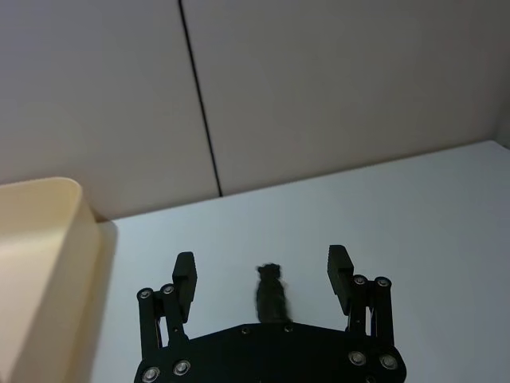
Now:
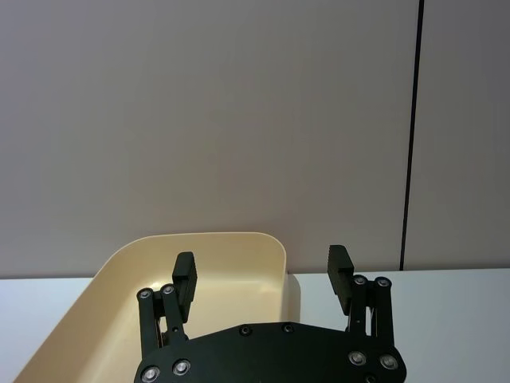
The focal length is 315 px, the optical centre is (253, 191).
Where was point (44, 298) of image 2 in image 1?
out of view
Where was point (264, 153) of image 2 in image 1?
[27, 76]
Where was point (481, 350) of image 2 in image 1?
[278, 248]
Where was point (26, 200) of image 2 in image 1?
out of view
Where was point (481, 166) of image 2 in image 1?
[258, 79]
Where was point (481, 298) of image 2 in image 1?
[283, 208]
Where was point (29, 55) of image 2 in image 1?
out of view
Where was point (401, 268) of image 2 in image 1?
[220, 194]
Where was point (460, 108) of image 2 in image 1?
[222, 16]
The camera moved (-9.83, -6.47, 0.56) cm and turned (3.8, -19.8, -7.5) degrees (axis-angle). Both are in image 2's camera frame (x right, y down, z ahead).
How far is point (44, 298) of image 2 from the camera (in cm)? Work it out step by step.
Match in image 1: out of view, so can't triangulate
Estimated depth ≈ 50.2 cm
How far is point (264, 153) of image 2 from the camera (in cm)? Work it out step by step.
Match in image 1: (27, 76)
Lens distortion: small
With the camera's turn undone = (27, 76) rotated by (-3.8, 19.8, 7.5) degrees = (178, 97)
Parallax in x = 178 - 264 = -86 px
Pixels from centre = 178 - 253 = -75 px
Depth = (focal length * move right - pixels from centre * move ahead) / parallax = (315 * (-9.83) - (-75) * 0.56) / (-86) = (-3096.45 - (-42)) / (-86) = -3054.45 / (-86) = 35.5 cm
